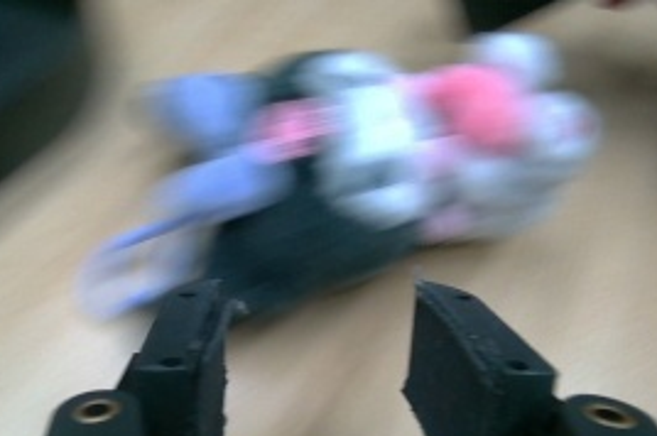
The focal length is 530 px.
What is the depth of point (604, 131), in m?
0.22
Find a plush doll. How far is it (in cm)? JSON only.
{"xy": [364, 160], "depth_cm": 13.7}
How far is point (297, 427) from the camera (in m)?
0.14
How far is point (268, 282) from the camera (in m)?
0.14
